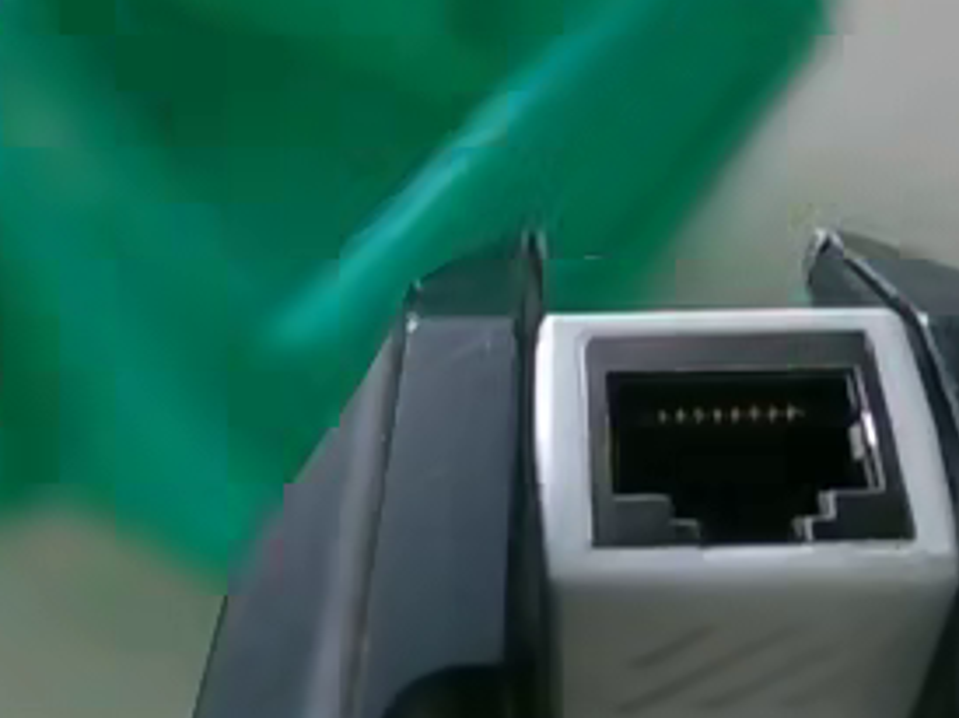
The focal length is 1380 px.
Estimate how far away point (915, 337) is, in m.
0.076
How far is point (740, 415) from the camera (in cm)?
7.4
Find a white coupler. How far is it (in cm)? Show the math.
Pixel: (736, 555)
Edges: (550, 602), (952, 590)
Span in pixels = sqrt((952 - 550)**2 + (602 - 590)**2) = 402 px
Real span ~ 1.9 cm
Distance from the camera = focal length * real span / span in pixels = 1380 * 1.9 / 402 = 6.5 cm
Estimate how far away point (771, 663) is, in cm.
6.6
